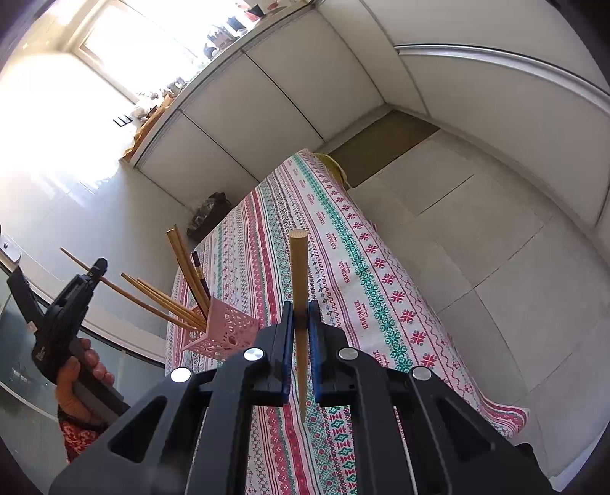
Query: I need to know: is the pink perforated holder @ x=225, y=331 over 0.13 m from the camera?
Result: Yes.
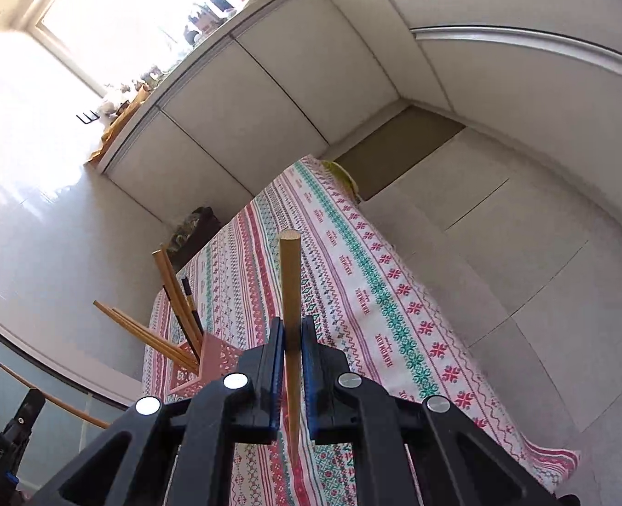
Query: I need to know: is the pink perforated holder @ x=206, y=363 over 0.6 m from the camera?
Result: No.
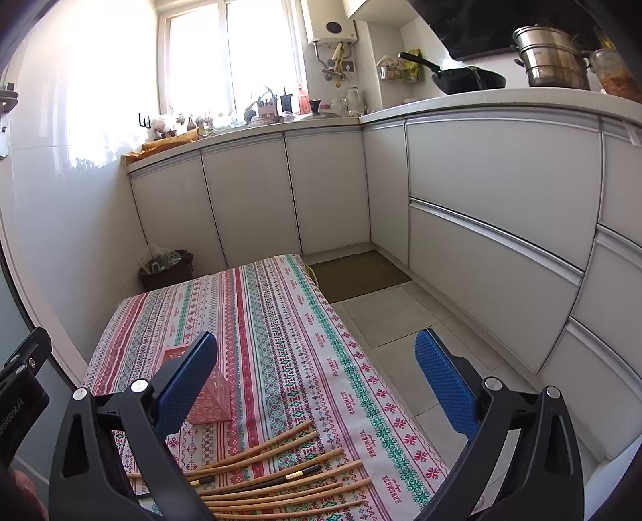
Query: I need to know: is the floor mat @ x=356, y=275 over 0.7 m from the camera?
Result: Yes.
